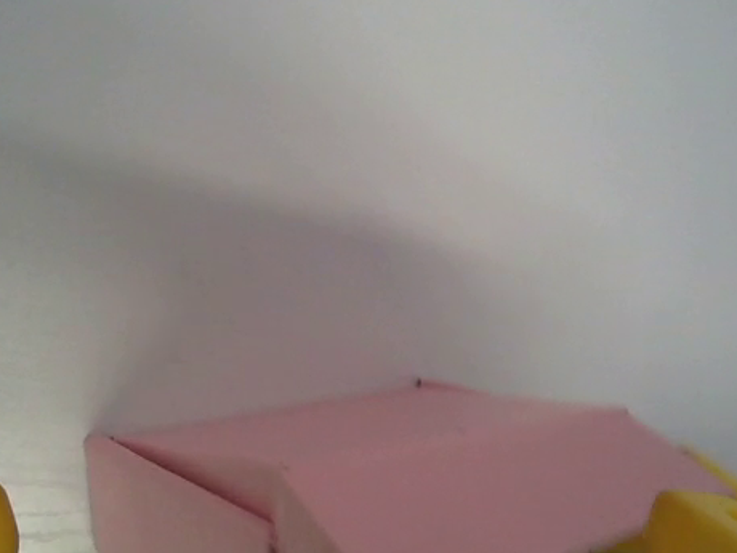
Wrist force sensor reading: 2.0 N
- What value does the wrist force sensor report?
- 2.0 N
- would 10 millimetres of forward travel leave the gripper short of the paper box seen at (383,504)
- Yes.
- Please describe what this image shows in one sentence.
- A pink box with flat, folded-looking sides sits on a white surface that is partly in shadow, with yellow parts visible at the lower edges of the view.
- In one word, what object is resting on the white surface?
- Box
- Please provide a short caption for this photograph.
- Pink box on a white surface
